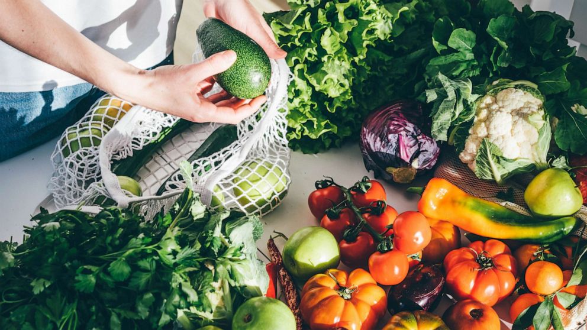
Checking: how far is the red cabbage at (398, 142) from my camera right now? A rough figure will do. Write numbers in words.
Ninety-seven centimetres
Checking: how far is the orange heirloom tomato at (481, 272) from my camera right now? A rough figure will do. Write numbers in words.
Eighty-four centimetres
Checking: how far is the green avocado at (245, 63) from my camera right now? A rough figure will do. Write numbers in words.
Eighty-seven centimetres
